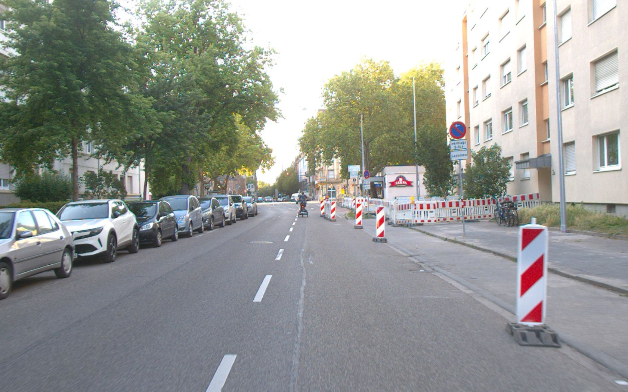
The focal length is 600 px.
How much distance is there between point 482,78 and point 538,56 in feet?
38.3

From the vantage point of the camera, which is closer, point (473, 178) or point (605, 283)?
point (605, 283)

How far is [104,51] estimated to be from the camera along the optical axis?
22068 millimetres

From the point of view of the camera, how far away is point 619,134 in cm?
2173

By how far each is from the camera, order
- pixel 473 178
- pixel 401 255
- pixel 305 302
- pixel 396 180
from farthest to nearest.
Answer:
pixel 396 180, pixel 473 178, pixel 401 255, pixel 305 302

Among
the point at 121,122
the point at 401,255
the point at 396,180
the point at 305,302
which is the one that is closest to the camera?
the point at 305,302

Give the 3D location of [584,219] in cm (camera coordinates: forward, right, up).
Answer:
(2075, 933, -77)

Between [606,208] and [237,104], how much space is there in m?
30.1

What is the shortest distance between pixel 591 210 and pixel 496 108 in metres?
17.8

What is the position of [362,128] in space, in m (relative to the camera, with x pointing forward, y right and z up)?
(74.15, 5.96, 7.85)

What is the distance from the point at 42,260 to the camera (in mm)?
11044

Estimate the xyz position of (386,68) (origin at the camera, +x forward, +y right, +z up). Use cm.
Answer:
(7902, 958, 1595)

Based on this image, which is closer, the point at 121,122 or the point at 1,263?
the point at 1,263

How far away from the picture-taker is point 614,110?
21.7m

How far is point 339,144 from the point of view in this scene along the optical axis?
76421mm

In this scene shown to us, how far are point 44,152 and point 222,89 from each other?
20.4 meters

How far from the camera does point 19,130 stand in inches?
910

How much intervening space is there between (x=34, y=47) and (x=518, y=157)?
2510cm

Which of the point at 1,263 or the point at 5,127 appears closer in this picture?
the point at 1,263

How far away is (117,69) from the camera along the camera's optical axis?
21826 millimetres

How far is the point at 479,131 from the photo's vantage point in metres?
43.4

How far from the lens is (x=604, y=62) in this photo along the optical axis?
903 inches

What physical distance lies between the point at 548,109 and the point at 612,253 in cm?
1814
